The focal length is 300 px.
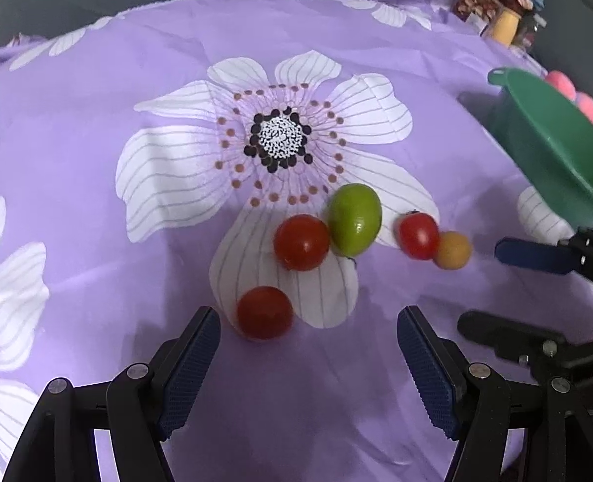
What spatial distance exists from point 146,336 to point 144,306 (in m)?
0.01

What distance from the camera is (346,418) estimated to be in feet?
0.43

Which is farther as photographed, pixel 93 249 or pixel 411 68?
pixel 411 68

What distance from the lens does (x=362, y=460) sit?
0.378 ft

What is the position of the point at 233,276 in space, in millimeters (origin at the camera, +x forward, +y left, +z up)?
(162, 34, -19)

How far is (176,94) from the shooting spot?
212mm

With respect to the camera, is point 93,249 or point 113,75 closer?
point 93,249

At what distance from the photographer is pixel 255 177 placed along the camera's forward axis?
192 millimetres

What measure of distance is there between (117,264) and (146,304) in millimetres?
32

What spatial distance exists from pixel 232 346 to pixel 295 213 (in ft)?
0.30

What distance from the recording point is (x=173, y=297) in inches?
5.17

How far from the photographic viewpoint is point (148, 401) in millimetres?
67

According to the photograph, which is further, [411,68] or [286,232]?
[411,68]

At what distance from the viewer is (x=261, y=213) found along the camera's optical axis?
0.611 ft

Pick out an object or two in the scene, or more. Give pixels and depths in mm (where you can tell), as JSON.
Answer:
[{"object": "bowl", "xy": [560, 148]}, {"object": "green fruit", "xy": [355, 218], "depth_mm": 167}, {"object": "purple flowered cloth", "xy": [66, 148], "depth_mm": 183}, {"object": "orange fruit", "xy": [453, 250], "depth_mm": 176}]

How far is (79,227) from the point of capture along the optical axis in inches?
6.26

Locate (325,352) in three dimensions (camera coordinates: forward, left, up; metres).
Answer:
(0.153, -0.015, -0.059)

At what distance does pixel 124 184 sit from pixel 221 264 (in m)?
0.08
